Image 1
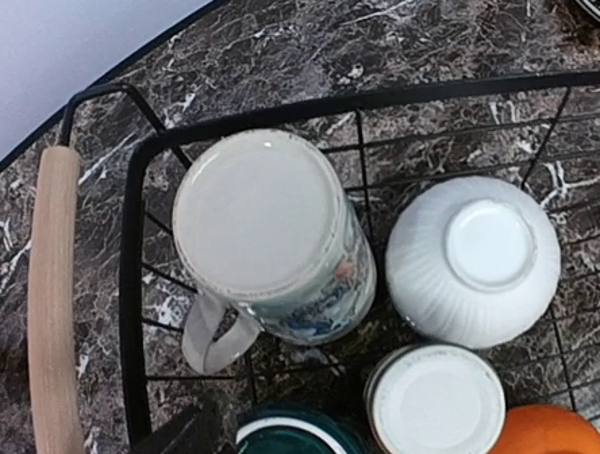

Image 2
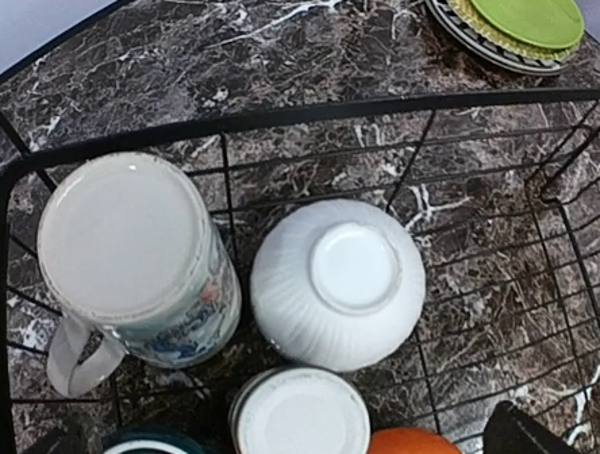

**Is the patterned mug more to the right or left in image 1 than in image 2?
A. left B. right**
B

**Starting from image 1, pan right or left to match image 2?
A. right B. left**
A

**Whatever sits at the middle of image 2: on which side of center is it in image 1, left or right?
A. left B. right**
B

